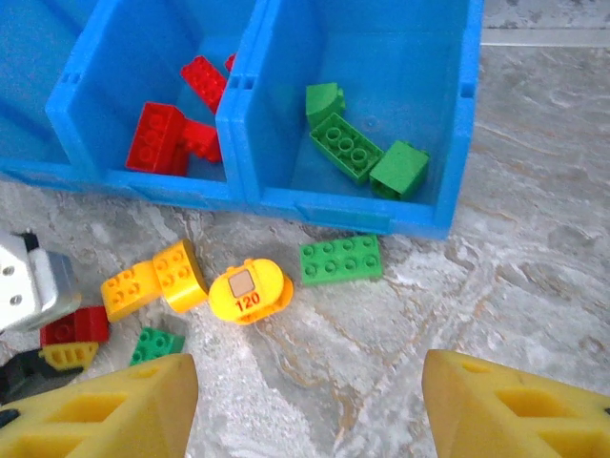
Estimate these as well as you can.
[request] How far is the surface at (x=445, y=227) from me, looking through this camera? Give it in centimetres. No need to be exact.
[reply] 25
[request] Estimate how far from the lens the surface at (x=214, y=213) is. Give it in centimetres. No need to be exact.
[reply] 36
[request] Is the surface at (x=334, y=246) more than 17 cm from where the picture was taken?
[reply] yep
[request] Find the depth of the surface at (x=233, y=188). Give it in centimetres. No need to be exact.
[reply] 29
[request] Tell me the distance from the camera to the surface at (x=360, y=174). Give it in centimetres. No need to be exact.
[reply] 31
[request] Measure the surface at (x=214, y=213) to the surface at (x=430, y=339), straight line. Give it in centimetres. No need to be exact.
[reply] 22
